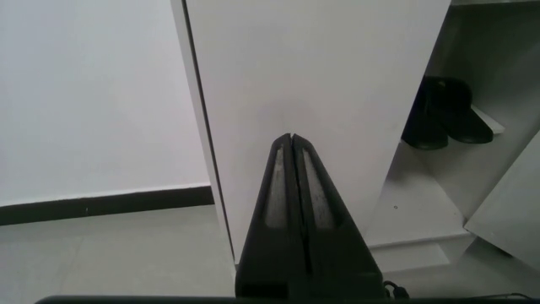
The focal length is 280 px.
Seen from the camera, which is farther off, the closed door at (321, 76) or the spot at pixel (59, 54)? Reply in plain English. Farther: the spot at pixel (59, 54)
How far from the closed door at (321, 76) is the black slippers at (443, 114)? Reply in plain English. Looks like 11.8 inches.
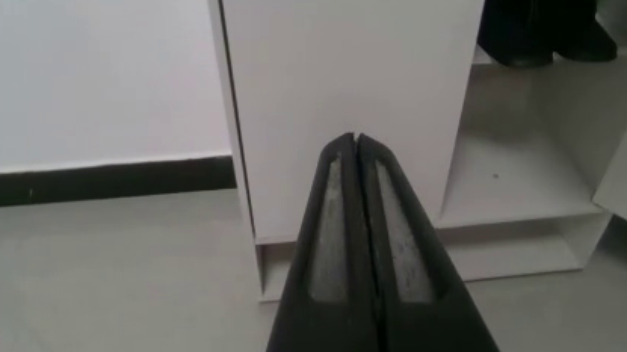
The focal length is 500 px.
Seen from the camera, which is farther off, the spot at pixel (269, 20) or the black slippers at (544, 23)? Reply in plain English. Farther: the black slippers at (544, 23)
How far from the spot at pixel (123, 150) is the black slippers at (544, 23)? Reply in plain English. Looks like 24.2 inches.
